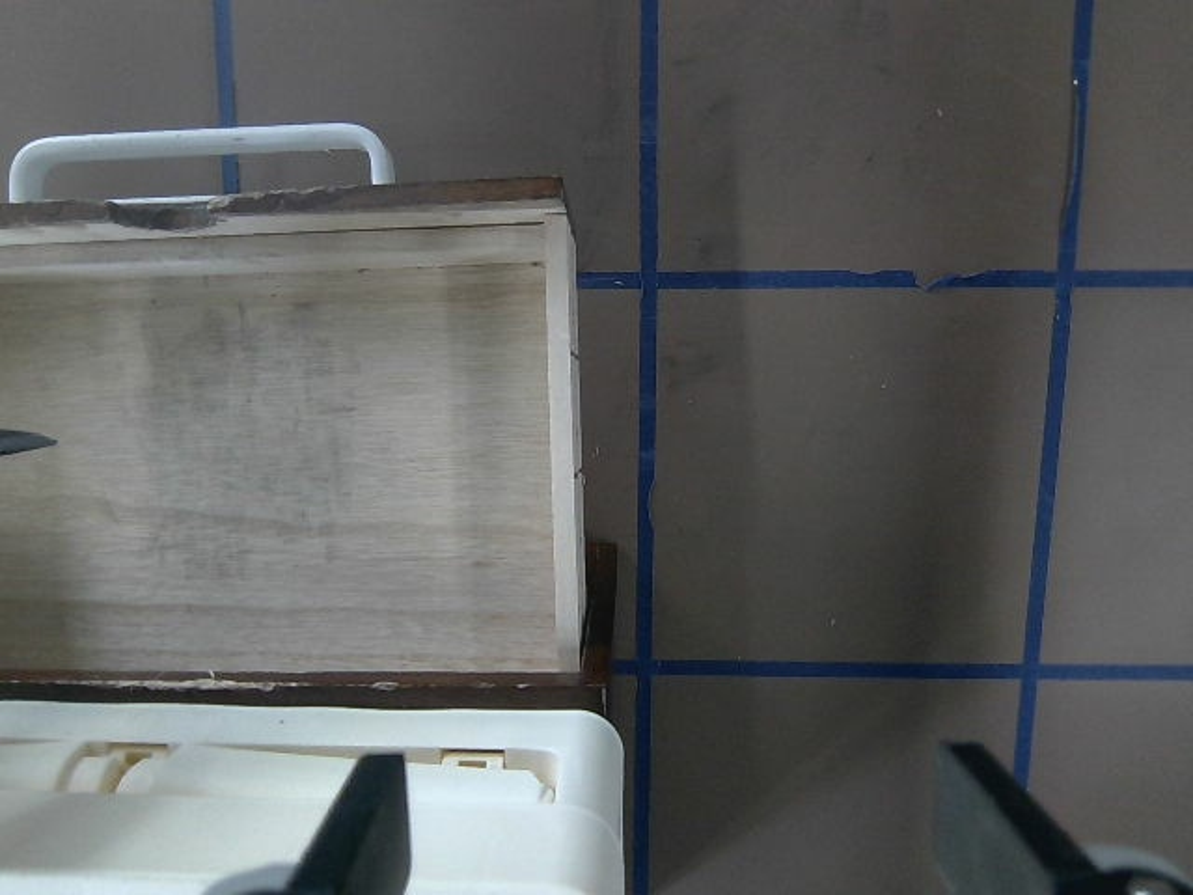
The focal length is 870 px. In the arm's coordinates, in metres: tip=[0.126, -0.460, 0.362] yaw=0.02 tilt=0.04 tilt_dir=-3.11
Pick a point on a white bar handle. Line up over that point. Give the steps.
White bar handle: pixel (40, 157)
Going straight down, the gripper lands at: (646, 483)
Offset right in the picture: about -0.258 m
Offset up in the picture: about 0.166 m
Picture right, in the arm's axes = (cos(yaw), sin(yaw)) = (cos(0.02), sin(0.02)) = (1.000, 0.020)
Picture up, in the arm's axes = (-sin(yaw), cos(yaw)) = (-0.020, 1.000)
Move = offset right * picture right + offset up * picture up = -0.258 * (1.000, 0.020) + 0.166 * (-0.020, 1.000) = (-0.261, 0.161) m
New position = tip + move = (0.126, -0.460) + (-0.261, 0.161) = (-0.135, -0.299) m
Length of the move = sqrt((-0.261)^2 + 0.161^2) = 0.307 m
Lined up before moving (within 0.02 m)? 0.307 >= 0.02, so no
